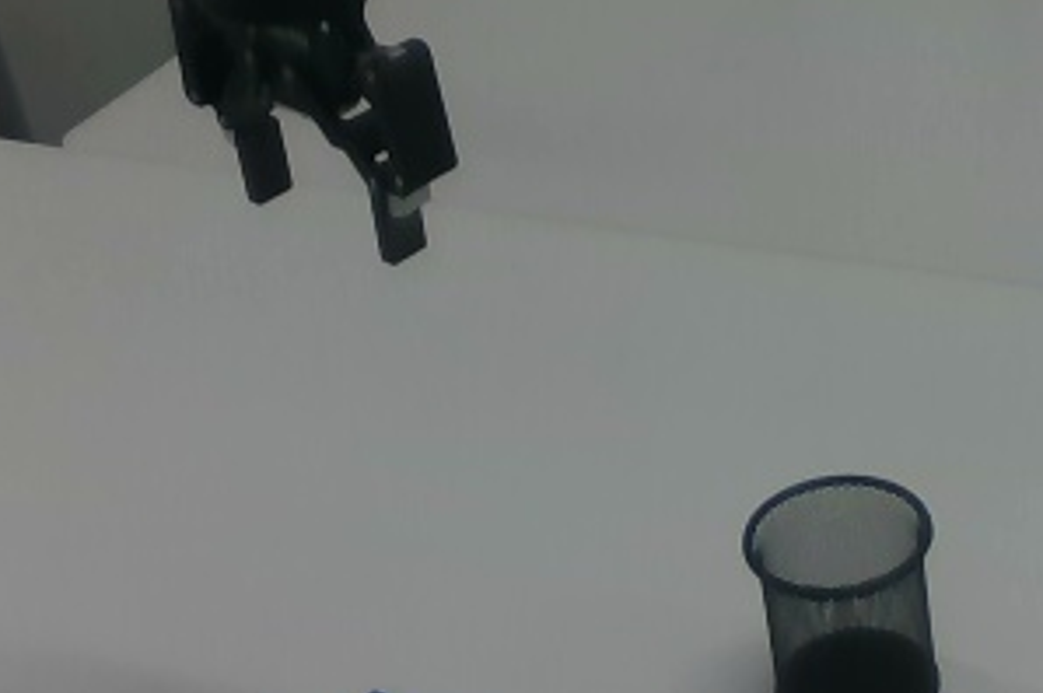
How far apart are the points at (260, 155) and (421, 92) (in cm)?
12.9
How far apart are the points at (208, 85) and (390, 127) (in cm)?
13.1
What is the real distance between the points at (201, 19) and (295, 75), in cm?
7.8
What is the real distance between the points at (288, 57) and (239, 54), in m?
0.029
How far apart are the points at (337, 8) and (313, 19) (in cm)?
1.1
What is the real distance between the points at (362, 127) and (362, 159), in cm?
1.3
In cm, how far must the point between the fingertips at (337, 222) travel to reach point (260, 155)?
4.9
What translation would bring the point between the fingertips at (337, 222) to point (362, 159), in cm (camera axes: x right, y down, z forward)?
2.1, -2.3, -6.3
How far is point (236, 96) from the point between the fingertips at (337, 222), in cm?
7.2
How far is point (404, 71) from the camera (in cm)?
86.5
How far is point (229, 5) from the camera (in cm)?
86.1
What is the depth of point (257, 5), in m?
0.856
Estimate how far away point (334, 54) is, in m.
0.875
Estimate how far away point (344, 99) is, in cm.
89.5
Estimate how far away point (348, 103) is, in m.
0.901
